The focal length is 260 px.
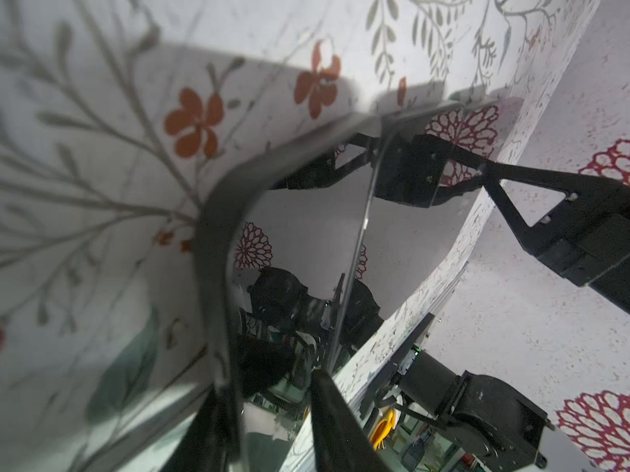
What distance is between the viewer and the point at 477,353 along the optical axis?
682 millimetres

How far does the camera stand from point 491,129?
0.656 feet

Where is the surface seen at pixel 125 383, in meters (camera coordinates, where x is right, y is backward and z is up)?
(-0.048, -0.060, -0.035)

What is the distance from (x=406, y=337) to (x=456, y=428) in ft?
0.353

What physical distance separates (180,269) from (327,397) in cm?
5.4

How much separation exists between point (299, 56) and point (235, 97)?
0.065 feet

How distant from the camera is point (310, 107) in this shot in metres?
0.071

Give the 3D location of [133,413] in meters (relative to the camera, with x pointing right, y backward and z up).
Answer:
(-0.050, -0.066, -0.046)

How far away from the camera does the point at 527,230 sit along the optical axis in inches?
9.57

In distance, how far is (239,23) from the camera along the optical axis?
0.048 m

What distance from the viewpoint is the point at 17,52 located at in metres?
0.027

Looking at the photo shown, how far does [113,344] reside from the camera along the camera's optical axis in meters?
0.053

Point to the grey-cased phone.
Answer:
(308, 245)

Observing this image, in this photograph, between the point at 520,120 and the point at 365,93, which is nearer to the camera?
the point at 365,93

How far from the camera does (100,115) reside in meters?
0.036

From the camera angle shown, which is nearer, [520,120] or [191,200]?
[191,200]

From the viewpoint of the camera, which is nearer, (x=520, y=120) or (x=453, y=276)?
(x=520, y=120)

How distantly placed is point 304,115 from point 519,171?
0.831 ft
